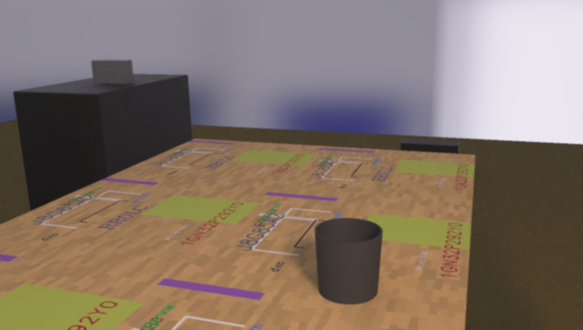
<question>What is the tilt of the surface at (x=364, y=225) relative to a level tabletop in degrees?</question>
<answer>87 deg</answer>
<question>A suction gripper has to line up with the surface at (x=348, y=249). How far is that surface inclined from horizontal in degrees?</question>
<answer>87 deg</answer>
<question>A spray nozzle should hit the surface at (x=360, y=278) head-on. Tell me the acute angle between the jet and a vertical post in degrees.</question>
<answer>87 deg</answer>
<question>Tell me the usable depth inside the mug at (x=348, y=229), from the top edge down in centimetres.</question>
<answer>6.9 centimetres</answer>
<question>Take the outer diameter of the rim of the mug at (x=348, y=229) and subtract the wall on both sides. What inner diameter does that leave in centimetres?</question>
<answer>6.9 centimetres</answer>
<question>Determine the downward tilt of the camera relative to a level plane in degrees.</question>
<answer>15 deg</answer>
